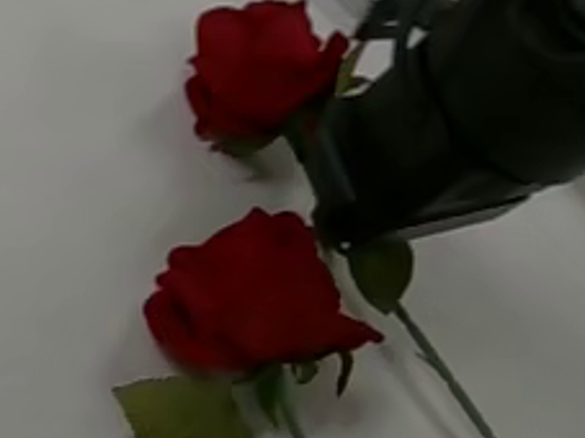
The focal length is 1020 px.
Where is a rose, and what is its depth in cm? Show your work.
Position in the image: (256, 292)
Edges: (162, 352), (328, 269)
Size in pixels = sqrt((328 - 162)**2 + (352 - 269)**2) = 186 px
Physical size ~ 7.8 cm
Distance = focal length * physical size / size in pixels = 1020 * 7.8 / 186 = 42.8 cm
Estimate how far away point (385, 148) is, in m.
0.410
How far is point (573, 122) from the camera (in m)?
0.356
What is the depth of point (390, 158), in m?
0.409
